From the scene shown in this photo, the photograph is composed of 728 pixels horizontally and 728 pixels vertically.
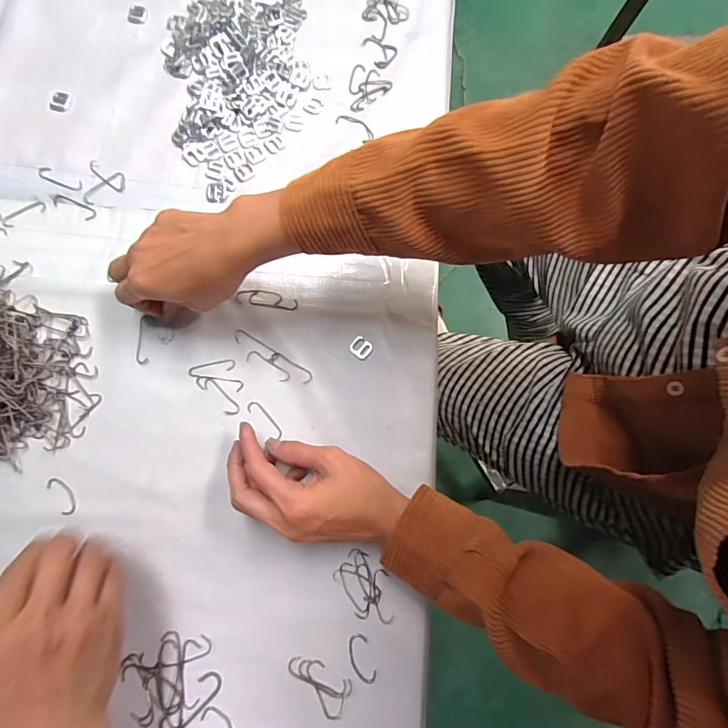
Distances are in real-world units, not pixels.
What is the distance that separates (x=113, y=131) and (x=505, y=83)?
4.945 ft

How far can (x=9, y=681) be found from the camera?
0.220m

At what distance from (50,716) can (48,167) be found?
42.9 centimetres

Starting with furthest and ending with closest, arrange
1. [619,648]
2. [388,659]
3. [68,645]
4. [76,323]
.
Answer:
[76,323] > [388,659] > [619,648] > [68,645]

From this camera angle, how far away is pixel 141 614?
0.328 m

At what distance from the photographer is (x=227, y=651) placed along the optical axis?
326mm

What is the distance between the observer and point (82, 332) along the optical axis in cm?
36.5

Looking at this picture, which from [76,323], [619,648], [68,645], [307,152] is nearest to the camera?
[68,645]

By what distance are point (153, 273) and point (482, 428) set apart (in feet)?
1.183

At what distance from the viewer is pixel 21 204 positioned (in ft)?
1.261

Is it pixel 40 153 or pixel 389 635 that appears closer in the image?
pixel 389 635

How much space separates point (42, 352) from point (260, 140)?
10.87 inches

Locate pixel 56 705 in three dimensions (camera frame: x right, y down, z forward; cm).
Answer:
(-16.9, 18.8, 22.9)

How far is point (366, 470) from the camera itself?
1.039 feet

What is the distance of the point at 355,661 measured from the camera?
12.86 inches

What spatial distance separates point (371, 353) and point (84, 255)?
27.6 cm

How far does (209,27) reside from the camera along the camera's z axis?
1.367 feet

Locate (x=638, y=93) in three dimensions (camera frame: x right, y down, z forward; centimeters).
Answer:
(12.9, -12.7, 19.5)

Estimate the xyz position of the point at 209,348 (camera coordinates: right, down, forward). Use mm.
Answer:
(-135, -14, 365)

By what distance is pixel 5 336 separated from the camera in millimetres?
350

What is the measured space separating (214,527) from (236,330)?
16.6 centimetres

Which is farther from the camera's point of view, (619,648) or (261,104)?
(261,104)
